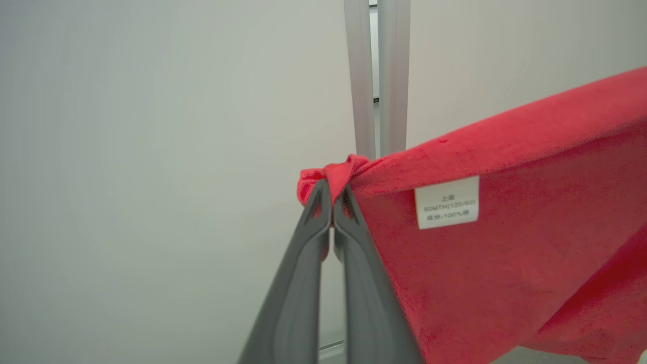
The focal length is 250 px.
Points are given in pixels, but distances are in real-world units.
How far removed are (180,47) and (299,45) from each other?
5.16 inches

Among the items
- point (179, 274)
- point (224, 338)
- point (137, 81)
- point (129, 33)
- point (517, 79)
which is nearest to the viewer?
point (129, 33)

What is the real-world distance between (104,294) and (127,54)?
396mm

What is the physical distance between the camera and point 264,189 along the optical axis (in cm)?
36.0

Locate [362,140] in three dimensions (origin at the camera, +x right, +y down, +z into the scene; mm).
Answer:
(56, -48, 351)

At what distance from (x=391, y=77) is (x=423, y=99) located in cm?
5.8

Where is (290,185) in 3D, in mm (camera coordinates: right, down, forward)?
(-47, 16, 364)

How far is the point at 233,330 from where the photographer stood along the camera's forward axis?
1.604 feet

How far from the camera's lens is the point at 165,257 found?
0.39 metres

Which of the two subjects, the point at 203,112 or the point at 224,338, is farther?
the point at 224,338

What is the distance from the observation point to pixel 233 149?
32.6cm

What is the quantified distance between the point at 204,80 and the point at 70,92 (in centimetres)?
15.0

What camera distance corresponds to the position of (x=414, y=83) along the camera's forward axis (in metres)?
0.33

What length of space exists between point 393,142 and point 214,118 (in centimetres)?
24.4

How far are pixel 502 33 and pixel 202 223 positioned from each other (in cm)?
50.3

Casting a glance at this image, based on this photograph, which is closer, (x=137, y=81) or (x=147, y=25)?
(x=147, y=25)

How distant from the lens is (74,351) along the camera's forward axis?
0.45 metres

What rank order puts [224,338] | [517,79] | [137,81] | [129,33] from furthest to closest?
1. [224,338]
2. [517,79]
3. [137,81]
4. [129,33]

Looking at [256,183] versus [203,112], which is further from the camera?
[256,183]

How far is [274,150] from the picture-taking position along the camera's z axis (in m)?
0.34

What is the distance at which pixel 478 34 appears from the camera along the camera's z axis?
0.32m

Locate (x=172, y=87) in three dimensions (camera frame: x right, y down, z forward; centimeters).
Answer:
(-17.5, -10.0, 28.1)

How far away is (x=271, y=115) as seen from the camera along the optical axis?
1.029ft
